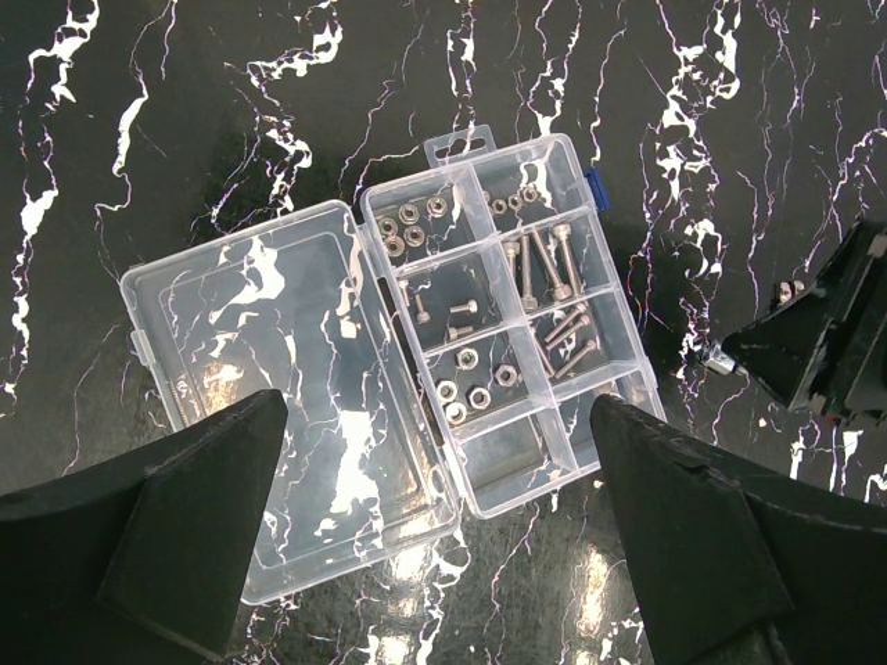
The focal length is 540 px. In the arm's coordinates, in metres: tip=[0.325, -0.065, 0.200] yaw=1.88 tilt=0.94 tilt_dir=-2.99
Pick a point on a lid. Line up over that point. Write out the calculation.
Lid: at (272, 305)
Where the gripper would land: (375, 386)
Error right in the picture ≈ -0.062 m
Error up in the picture ≈ 0.048 m
Picture right, in the arm's axes = (cos(yaw), sin(yaw)) = (cos(1.88), sin(1.88)) = (-0.304, 0.953)
Picture up, in the arm's axes = (-sin(yaw), cos(yaw)) = (-0.953, -0.304)
Move = error right × picture right + error up × picture up = -0.062 × (-0.304, 0.953) + 0.048 × (-0.953, -0.304) = (-0.027, -0.074) m
New position = tip + move = (0.325, -0.065) + (-0.027, -0.074) = (0.298, -0.139) m
Length of the move = √((-0.027)² + (-0.074)²) = 0.079 m
Already lined up (within 0.02 m)? 0.079 ≥ 0.02, so no
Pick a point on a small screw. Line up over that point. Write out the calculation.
Small screw: at (589, 347)
Where the gripper would land: (375, 386)
Error right in the picture ≈ 0.140 m
Error up in the picture ≈ 0.027 m
Picture right, in the arm's axes = (cos(yaw), sin(yaw)) = (cos(1.88), sin(1.88)) = (-0.304, 0.953)
Picture up, in the arm's axes = (-sin(yaw), cos(yaw)) = (-0.953, -0.304)
Move = error right × picture right + error up × picture up = 0.140 × (-0.304, 0.953) + 0.027 × (-0.953, -0.304) = (-0.068, 0.125) m
New position = tip + move = (0.325, -0.065) + (-0.068, 0.125) = (0.257, 0.060) m
Length of the move = √((-0.068)² + 0.125²) = 0.142 m
Already lined up (within 0.02 m)? 0.142 ≥ 0.02, so no
